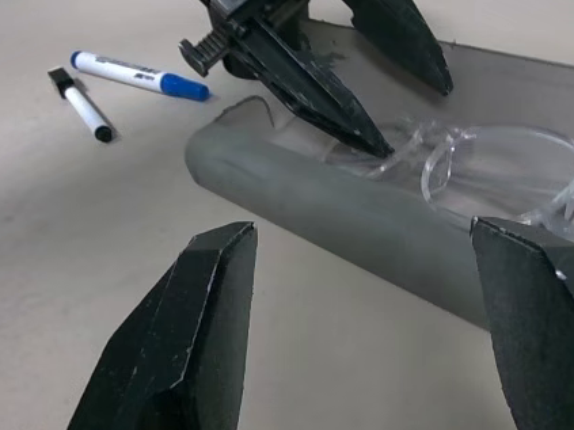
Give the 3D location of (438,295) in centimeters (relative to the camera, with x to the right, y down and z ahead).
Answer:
(4.9, 2.6, 17.4)

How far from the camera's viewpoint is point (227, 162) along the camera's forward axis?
21.9 centimetres

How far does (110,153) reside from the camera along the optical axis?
280mm

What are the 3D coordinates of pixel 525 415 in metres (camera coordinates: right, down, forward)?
(0.036, 0.030, 0.081)

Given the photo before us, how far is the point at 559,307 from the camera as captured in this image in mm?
72

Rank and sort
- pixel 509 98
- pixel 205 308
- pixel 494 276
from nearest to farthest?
pixel 205 308
pixel 494 276
pixel 509 98

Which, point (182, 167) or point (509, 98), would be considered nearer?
point (509, 98)

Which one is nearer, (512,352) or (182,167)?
(512,352)

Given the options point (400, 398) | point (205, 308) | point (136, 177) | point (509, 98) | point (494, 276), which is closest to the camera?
point (205, 308)

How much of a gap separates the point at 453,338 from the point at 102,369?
135 millimetres

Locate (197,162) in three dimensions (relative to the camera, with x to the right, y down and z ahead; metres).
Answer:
(-0.038, -0.022, 0.228)

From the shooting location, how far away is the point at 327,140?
24.8 centimetres

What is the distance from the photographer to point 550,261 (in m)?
0.076

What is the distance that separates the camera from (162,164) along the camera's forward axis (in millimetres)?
265

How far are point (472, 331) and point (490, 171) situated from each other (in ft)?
0.234

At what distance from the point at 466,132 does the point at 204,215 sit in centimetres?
11.6

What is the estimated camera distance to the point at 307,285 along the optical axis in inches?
7.92

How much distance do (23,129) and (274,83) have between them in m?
0.176

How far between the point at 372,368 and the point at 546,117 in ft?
0.387

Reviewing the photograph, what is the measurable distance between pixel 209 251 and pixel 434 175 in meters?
0.156

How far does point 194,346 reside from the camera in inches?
2.65

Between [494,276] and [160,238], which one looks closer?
[494,276]

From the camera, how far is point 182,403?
0.064m
